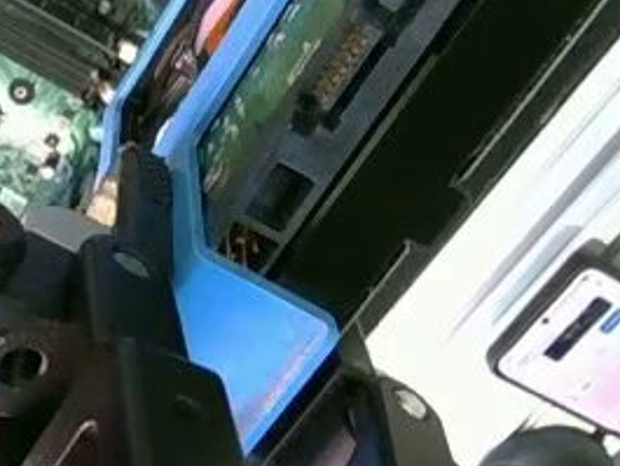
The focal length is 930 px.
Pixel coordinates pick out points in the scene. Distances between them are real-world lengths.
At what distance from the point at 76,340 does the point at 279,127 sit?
52 mm

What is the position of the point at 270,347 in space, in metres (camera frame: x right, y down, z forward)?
(-0.006, 0.017, 0.134)

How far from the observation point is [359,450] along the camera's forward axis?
0.405ft

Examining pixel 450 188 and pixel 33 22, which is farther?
pixel 33 22

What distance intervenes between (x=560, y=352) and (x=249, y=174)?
0.394m

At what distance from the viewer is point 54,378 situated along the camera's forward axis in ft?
0.352

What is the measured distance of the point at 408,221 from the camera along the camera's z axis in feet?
0.478

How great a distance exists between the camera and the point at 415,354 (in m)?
0.515

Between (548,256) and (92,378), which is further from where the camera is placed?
(548,256)

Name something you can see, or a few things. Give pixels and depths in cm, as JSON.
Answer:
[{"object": "blue bracket", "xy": [239, 321], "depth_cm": 13.3}]

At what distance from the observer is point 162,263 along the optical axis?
12.6 centimetres

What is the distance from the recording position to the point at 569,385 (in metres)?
0.518

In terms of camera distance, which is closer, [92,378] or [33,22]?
[92,378]

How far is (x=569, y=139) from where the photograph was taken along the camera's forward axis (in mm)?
469

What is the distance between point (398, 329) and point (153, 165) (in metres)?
0.359

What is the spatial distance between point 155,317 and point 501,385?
1.458 feet

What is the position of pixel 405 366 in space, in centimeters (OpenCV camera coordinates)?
(5.1, 7.3, 51.7)

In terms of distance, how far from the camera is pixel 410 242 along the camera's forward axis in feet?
0.481
